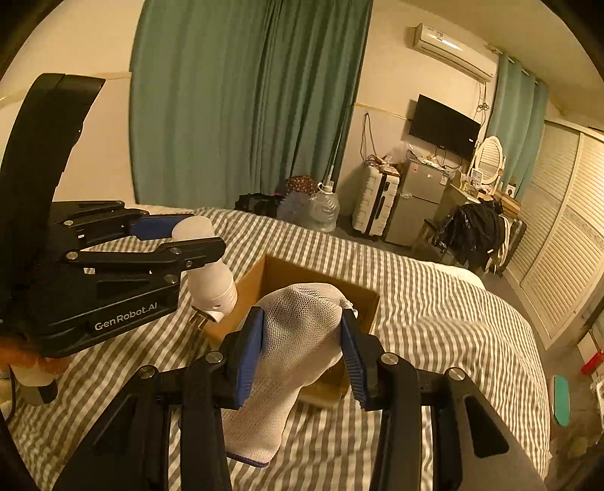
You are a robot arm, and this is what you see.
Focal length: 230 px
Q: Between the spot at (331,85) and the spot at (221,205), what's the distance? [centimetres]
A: roughly 153.5 centimetres
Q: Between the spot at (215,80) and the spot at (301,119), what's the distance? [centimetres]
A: roughly 111.1 centimetres
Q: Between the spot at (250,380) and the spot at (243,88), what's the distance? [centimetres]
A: roughly 208.7 centimetres
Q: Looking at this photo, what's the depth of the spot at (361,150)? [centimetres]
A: roughly 203.7 centimetres
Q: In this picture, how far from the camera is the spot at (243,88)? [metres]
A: roughly 1.537 metres
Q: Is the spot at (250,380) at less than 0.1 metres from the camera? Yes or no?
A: yes
